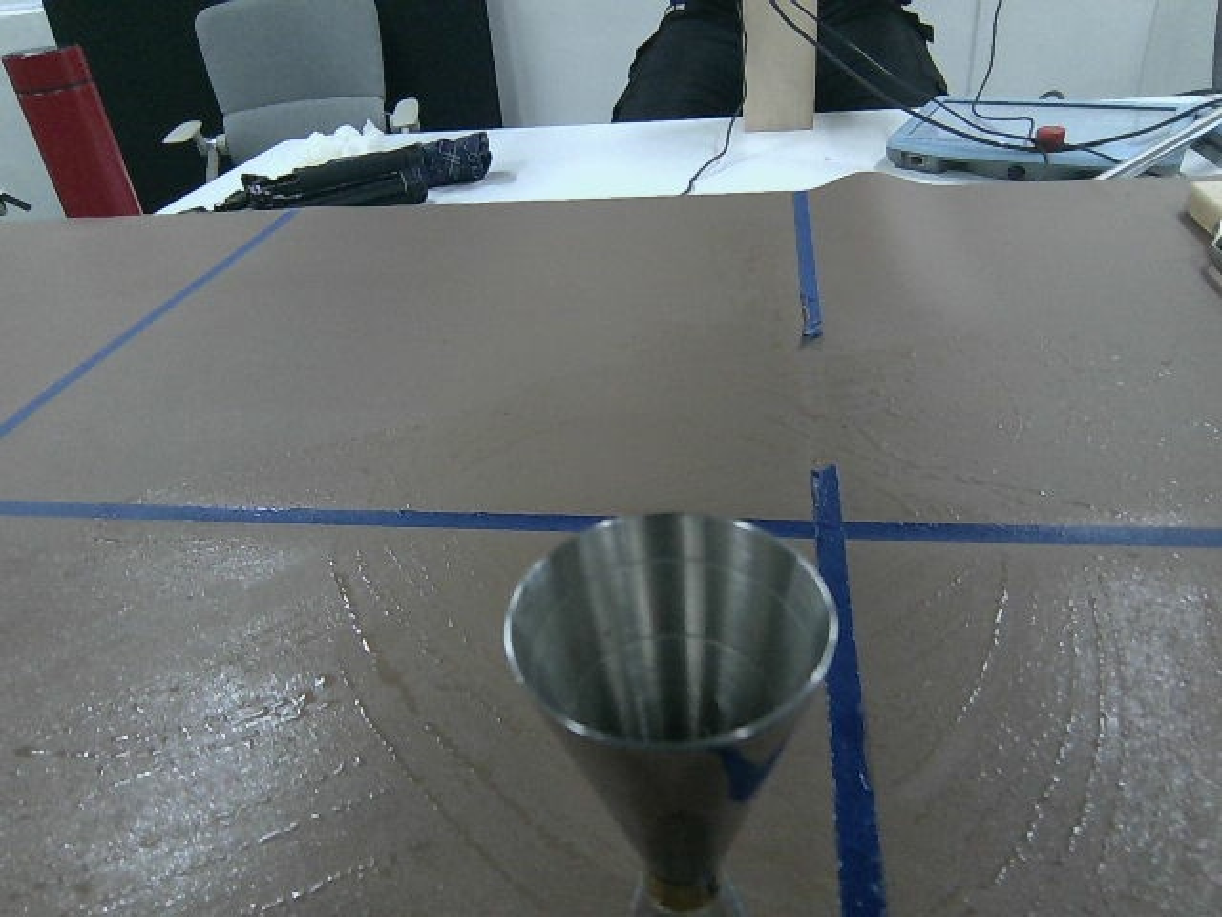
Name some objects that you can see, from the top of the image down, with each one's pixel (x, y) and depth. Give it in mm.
1. gray office chair: [279, 69]; 2215 mm
2. red cylinder: [56, 90]; 757 mm
3. white crumpled tissue: [321, 148]; 1226 mm
4. black folded umbrella: [405, 174]; 1026 mm
5. silver metal jigger: [674, 658]; 149 mm

